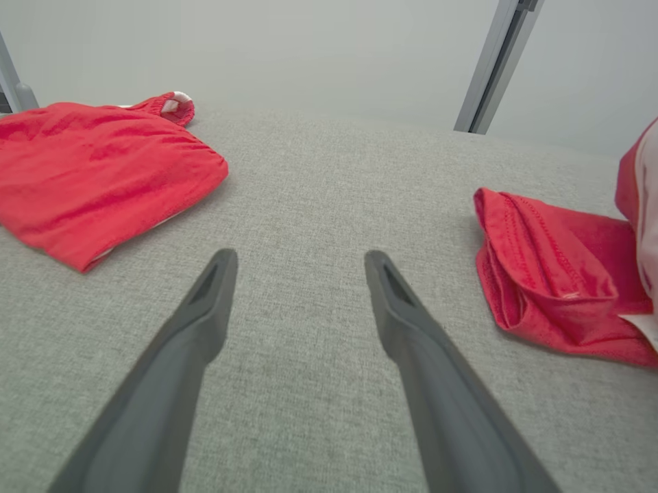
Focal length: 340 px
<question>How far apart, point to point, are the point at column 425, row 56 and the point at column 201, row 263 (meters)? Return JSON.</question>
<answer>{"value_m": 0.584}</answer>
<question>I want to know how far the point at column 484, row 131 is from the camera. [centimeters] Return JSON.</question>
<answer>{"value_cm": 67.6}</answer>
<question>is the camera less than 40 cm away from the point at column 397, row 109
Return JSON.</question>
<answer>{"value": false}</answer>
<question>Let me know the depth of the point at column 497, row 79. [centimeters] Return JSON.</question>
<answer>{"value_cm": 61.3}</answer>
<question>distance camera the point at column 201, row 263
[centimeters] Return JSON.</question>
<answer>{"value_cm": 19.5}</answer>
